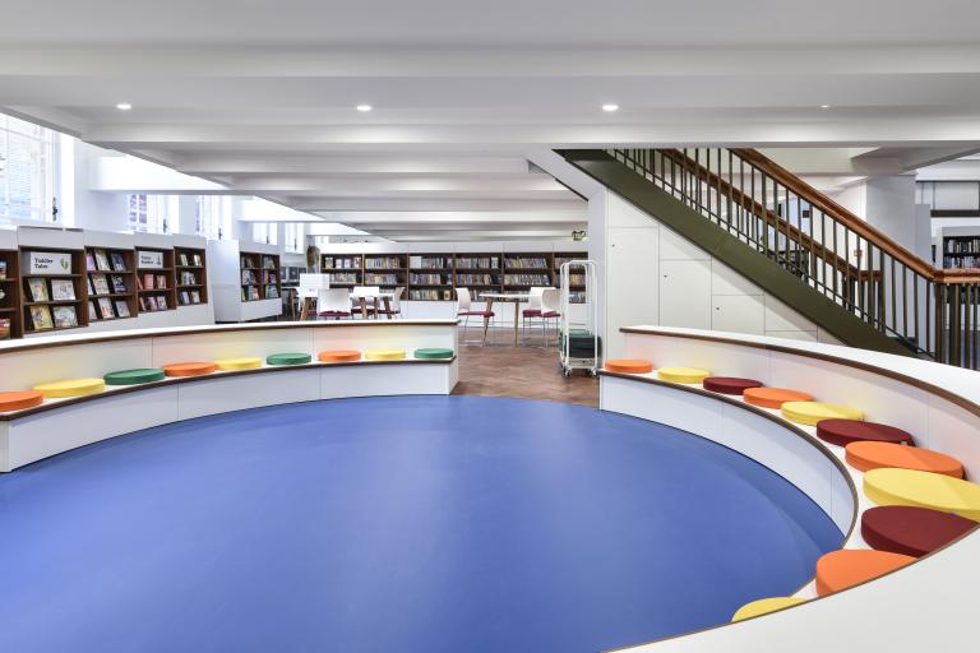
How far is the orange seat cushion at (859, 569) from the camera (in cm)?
196.0
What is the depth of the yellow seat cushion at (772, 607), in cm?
186.4
